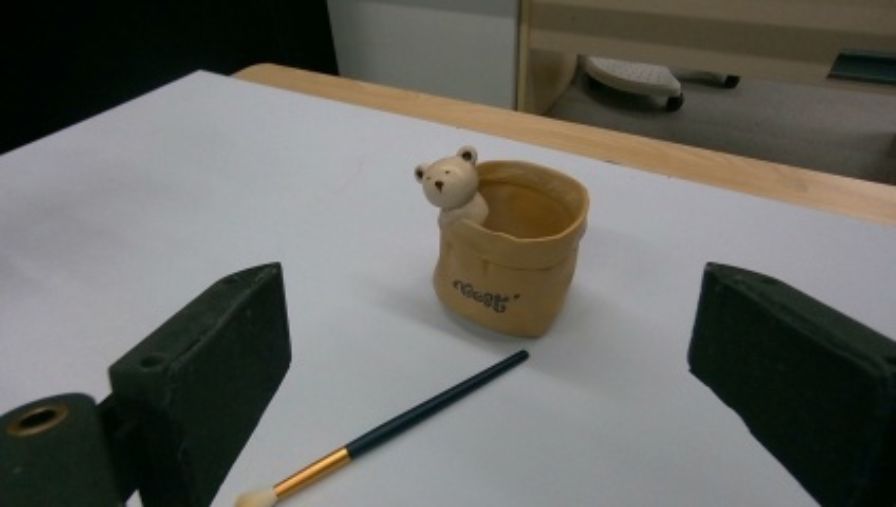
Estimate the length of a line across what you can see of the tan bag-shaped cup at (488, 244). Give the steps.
Actual span ≈ 9.4 cm
Endpoints: (469, 320), (509, 161)
Apparent span = sqrt((509 - 469)^2 + (320 - 161)^2) = 164 px
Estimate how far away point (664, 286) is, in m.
0.29
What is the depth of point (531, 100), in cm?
158.1
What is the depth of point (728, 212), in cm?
34.0
